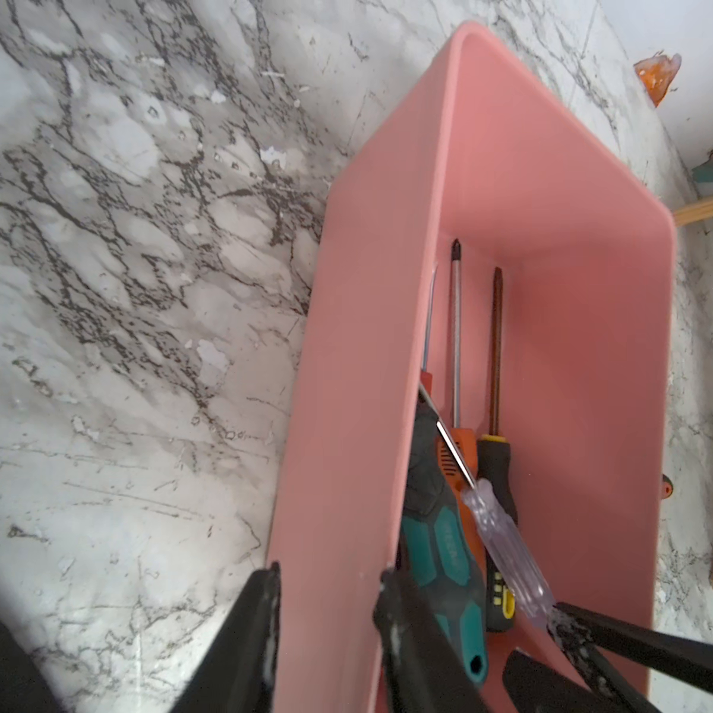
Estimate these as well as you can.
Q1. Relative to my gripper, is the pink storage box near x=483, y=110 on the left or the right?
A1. Right

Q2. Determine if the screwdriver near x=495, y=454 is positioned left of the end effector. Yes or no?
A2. No

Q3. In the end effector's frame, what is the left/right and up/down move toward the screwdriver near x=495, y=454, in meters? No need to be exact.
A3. Right by 0.09 meters and down by 0.05 meters

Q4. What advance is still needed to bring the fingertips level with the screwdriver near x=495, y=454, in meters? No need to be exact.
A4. Around 0.11 meters

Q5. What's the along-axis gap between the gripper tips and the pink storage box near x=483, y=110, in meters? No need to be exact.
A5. Around 0.11 meters

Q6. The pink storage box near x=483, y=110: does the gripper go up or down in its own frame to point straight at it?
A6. Up

